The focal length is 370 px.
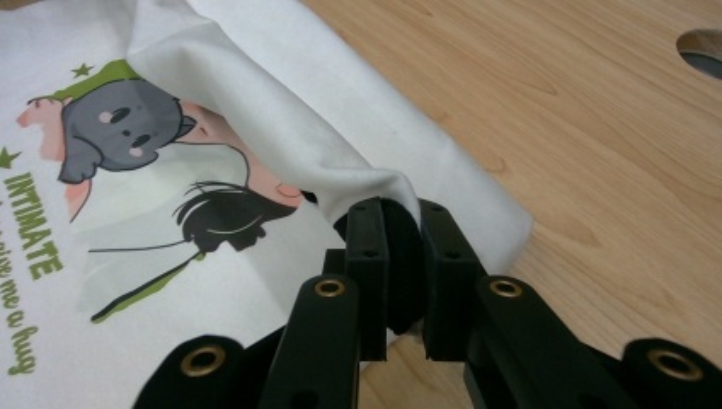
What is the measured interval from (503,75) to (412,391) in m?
0.18

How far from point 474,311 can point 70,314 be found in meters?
0.16

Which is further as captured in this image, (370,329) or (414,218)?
(414,218)

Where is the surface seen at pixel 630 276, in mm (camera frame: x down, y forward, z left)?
(29, 151, -112)

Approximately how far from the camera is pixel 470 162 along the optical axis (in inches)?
6.77

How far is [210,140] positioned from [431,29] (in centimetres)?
15.5

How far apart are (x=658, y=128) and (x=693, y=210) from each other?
0.162 ft

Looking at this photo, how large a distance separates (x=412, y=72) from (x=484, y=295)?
0.579 feet

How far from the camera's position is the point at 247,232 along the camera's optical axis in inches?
6.43

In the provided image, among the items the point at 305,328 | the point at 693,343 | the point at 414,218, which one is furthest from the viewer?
the point at 693,343

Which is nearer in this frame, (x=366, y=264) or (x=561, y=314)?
(x=366, y=264)

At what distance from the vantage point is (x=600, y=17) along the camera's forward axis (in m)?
0.24

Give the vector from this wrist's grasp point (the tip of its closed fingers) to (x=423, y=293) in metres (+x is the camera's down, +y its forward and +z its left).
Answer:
(0.012, -0.027, -0.006)

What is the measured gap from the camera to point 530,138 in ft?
0.62

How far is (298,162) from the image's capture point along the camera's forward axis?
0.12 metres

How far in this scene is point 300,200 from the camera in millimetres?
171

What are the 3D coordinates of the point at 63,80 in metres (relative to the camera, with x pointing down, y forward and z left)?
(-0.074, 0.218, 0.176)

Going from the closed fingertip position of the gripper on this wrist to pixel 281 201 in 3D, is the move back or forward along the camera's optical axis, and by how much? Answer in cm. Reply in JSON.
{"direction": "forward", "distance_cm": 5.8}

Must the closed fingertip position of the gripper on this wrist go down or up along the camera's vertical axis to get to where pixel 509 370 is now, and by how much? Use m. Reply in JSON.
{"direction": "down", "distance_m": 0.017}

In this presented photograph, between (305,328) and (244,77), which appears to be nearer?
(305,328)

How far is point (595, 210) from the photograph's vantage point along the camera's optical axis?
16.8 centimetres

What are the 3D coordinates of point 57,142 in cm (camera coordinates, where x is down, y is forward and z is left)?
(-3.3, 19.4, 16.0)

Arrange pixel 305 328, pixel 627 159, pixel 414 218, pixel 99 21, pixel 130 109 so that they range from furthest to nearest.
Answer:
1. pixel 99 21
2. pixel 130 109
3. pixel 627 159
4. pixel 414 218
5. pixel 305 328

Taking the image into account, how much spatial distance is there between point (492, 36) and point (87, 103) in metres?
0.24

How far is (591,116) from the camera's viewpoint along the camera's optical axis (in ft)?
0.65

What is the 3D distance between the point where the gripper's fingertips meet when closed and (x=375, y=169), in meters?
0.02

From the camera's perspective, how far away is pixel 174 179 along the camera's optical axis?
17.9cm
